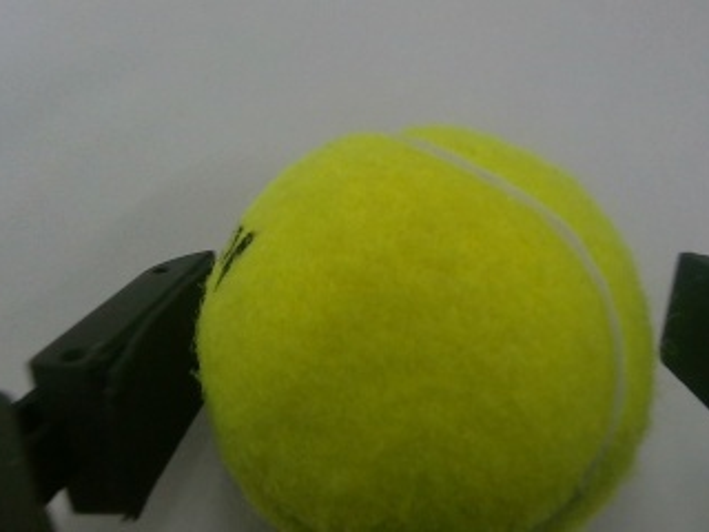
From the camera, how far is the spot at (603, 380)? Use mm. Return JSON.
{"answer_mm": 49}
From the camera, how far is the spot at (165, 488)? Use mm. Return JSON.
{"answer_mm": 99}
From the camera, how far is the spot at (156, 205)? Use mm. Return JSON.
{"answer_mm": 113}
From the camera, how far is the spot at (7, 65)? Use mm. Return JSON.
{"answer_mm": 118}
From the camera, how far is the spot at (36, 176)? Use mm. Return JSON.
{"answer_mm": 112}
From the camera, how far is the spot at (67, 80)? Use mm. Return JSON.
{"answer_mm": 118}
